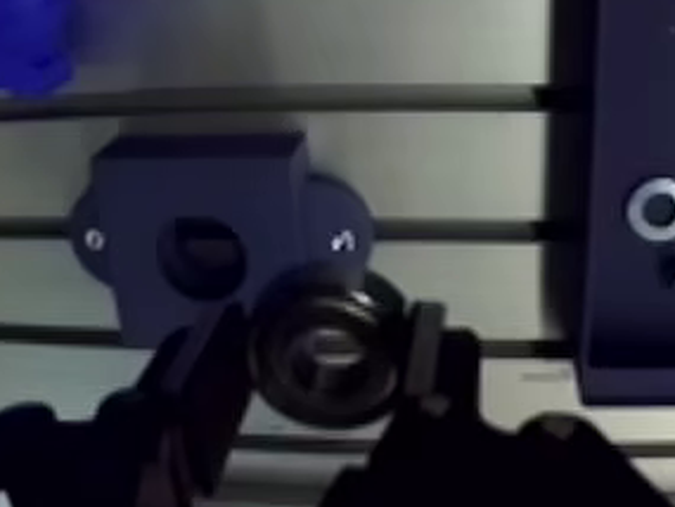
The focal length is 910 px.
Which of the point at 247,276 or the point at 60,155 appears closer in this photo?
the point at 247,276

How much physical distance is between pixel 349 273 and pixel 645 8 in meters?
0.159

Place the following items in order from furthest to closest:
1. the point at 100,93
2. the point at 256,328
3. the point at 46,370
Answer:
the point at 46,370, the point at 100,93, the point at 256,328

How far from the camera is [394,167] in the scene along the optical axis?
12.64 inches

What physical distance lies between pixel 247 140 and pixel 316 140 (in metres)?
0.025

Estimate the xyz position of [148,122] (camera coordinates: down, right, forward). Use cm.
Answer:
(-4.8, -7.1, 32.9)

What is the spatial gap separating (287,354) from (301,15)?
158mm

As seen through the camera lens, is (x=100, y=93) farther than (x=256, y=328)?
Yes

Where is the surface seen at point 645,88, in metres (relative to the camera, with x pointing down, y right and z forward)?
(-0.055, 0.101, 0.286)

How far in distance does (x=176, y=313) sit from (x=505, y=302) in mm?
122

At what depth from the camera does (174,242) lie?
1.075 feet

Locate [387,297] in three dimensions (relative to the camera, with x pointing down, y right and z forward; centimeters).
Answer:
(0.9, 1.0, 17.8)

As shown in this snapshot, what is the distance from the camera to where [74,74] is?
32.6 cm

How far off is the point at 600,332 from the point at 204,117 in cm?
16.6

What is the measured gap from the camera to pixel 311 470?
1.276 ft

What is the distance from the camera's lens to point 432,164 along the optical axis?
0.318 m

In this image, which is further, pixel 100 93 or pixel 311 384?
pixel 100 93

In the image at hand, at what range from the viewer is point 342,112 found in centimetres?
31.6

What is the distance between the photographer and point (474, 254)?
13.01 inches

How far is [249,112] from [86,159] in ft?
0.229

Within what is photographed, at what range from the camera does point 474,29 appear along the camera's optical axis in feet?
0.964

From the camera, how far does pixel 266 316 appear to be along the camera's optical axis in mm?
180

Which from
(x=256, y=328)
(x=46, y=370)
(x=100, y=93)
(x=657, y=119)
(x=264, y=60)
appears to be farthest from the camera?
(x=46, y=370)
